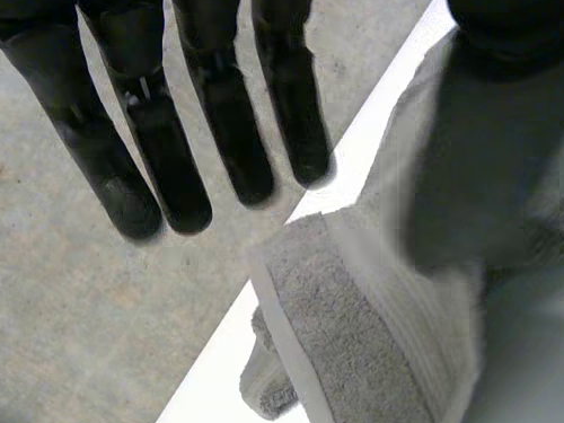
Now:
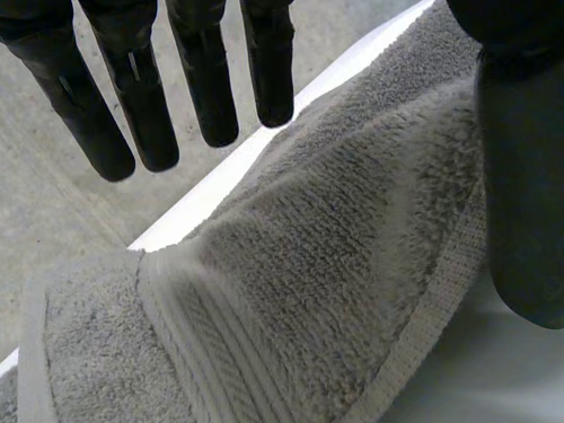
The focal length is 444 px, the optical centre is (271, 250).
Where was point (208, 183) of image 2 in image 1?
[366, 114]
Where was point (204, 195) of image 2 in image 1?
[368, 126]
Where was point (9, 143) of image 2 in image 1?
[199, 125]
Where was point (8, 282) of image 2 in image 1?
[225, 237]
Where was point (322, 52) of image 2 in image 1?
out of view
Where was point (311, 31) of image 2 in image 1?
out of view
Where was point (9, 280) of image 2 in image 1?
[225, 235]
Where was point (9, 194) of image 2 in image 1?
[209, 167]
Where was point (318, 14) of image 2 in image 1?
out of view
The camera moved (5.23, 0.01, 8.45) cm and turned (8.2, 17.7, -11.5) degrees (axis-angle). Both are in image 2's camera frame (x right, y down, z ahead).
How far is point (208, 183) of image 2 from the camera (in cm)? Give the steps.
Same point in image 1: (366, 114)
Lens distortion: small
Corrected for the turn = (366, 114) rotated by (-8.2, -17.7, 11.5) degrees = (245, 190)
Disparity in x = 245 − 208 = 37 px
Pixels from centre = 245 − 271 = -26 px
Depth = (focal length × move right − pixels from centre × move ahead) / disparity = (444 × 5.23 − (-26) × 8.45) / 37 = (2322.12 − (-219.7)) / 37 = 2541.82 / 37 = 68.7 cm
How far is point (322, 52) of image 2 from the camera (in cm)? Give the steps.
Same point in image 1: out of view, so can't triangulate
Depth by eye ≈ 86.9 cm
